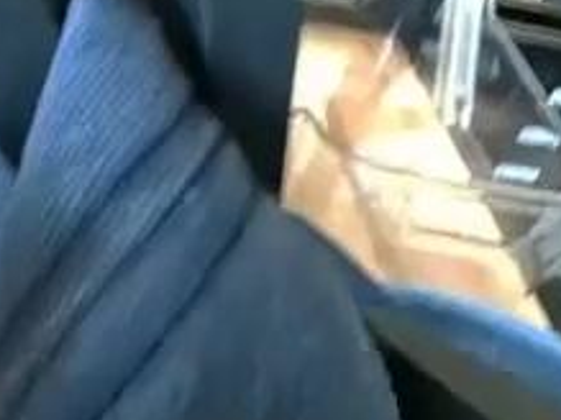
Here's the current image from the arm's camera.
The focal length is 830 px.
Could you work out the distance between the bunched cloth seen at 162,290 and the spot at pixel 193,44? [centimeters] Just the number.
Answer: 2.7
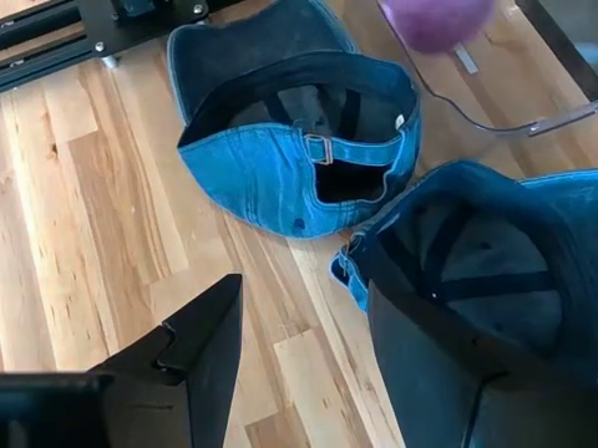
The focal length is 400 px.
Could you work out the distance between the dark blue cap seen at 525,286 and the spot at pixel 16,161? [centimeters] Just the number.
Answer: 48.1
